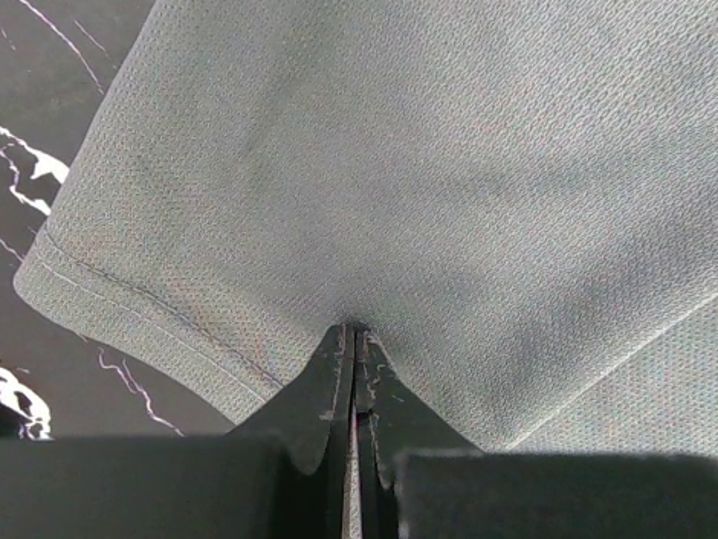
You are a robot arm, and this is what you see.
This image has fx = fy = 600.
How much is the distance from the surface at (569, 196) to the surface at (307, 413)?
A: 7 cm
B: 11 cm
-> A
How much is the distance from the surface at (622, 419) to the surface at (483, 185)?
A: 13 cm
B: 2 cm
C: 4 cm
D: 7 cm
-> D
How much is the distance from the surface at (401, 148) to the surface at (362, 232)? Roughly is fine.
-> 2 cm.
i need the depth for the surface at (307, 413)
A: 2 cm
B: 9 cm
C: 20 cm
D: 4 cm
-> B
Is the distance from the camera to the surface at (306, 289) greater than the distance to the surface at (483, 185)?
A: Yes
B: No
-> A
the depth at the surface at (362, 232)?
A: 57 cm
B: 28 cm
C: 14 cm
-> C
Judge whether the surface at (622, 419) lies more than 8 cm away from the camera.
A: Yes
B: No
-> A
